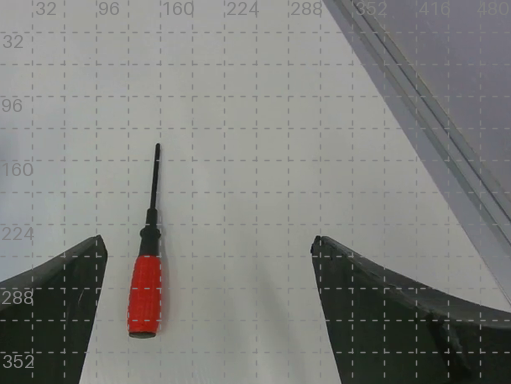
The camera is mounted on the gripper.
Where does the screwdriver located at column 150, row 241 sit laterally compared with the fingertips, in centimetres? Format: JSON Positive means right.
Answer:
{"right_cm": -4.6}
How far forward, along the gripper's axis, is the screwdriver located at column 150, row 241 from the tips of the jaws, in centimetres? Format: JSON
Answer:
{"estimate_cm": 6.9}
